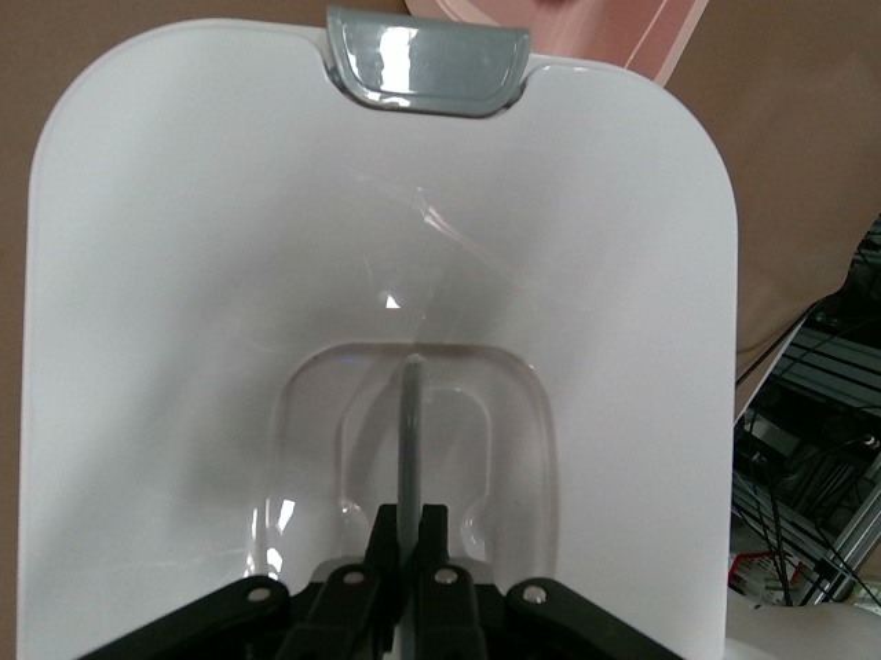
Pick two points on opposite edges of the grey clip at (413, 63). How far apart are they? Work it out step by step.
Actual size ~ 5.8 cm
Opposite edges: (333, 54), (521, 77)
Size in the image = sqrt((521 - 333)**2 + (77 - 54)**2) = 189 px
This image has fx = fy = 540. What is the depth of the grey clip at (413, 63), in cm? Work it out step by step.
Distance = focal length * actual size / size in the image = 540 * 5.8 / 189 = 16.6 cm
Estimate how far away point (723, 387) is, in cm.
19.5
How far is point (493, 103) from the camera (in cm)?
16.9
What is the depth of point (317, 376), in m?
0.183
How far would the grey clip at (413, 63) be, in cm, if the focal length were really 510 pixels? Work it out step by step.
Distance = focal length * actual size / size in the image = 510 * 5.8 / 189 = 15.7 cm
